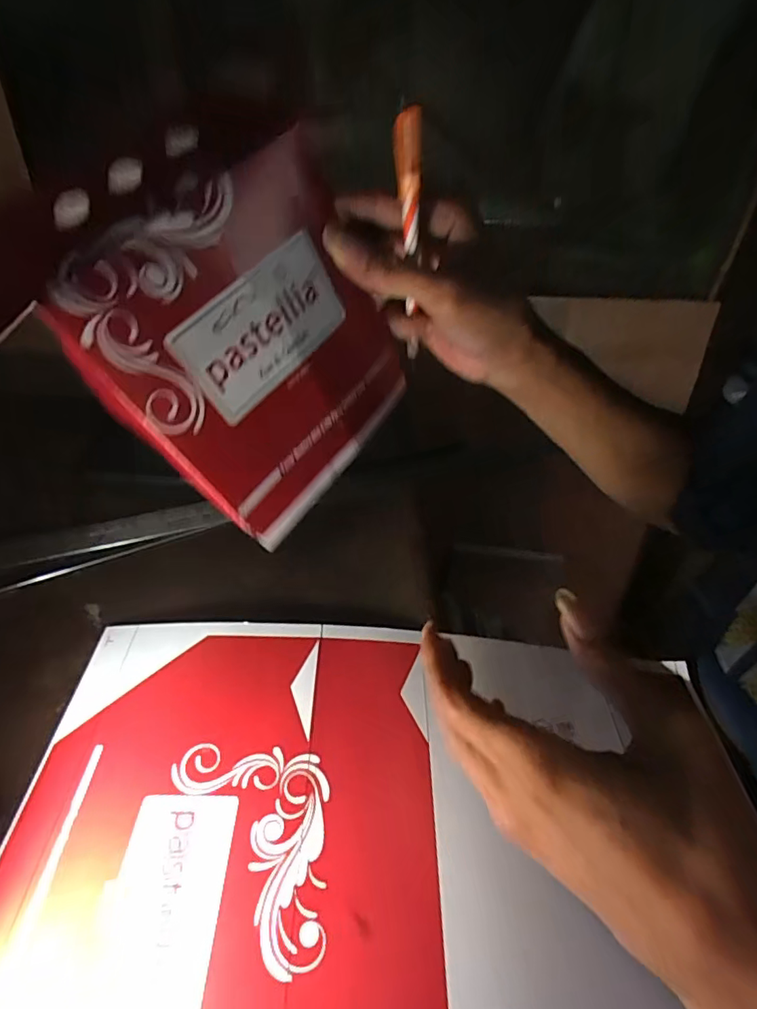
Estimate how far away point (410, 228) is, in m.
0.26
